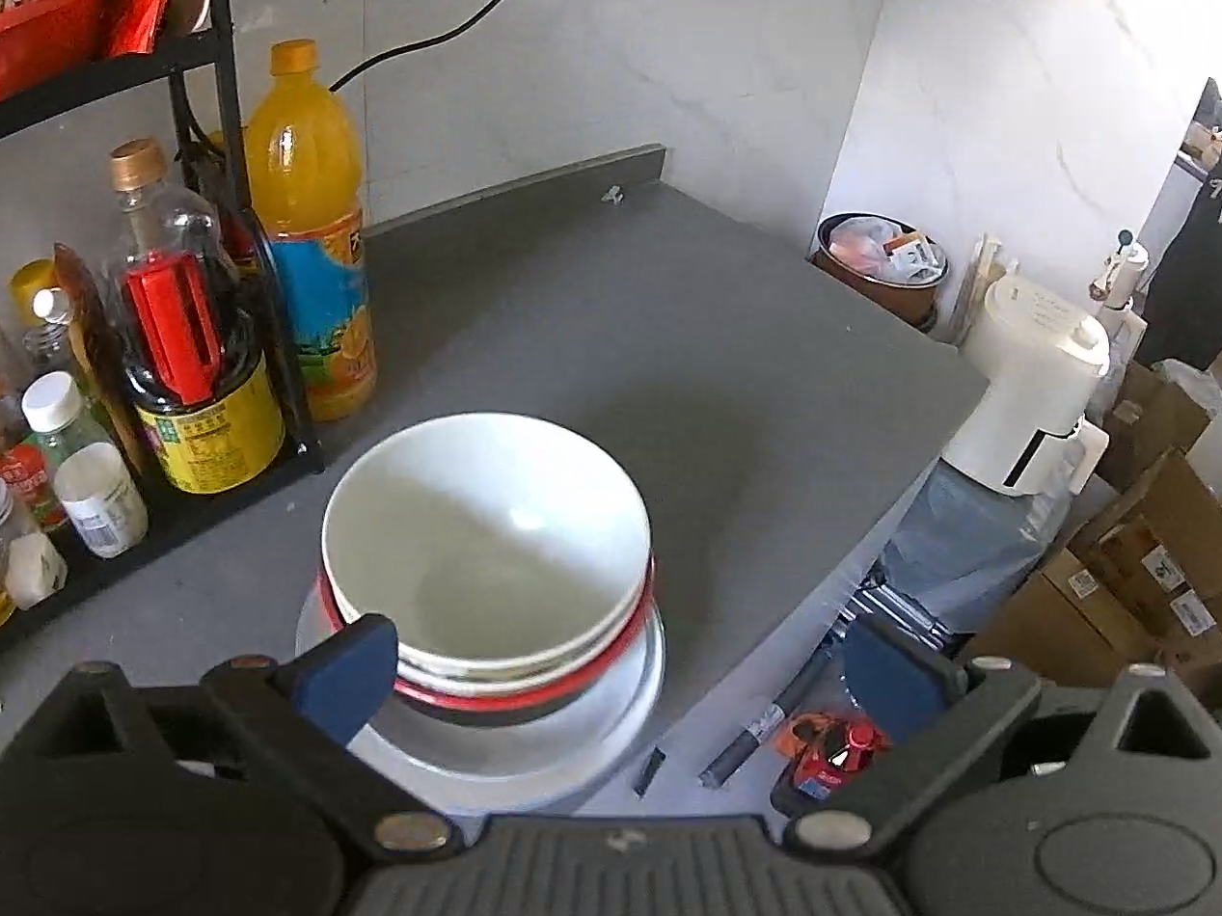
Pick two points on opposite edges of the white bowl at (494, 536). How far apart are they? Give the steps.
Real span ≈ 15.4 cm
Opposite edges: (321, 546), (650, 546)
Span in pixels = 650 − 321 = 329 px
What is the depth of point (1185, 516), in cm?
94.4
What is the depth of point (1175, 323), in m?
2.057
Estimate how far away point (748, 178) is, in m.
1.104
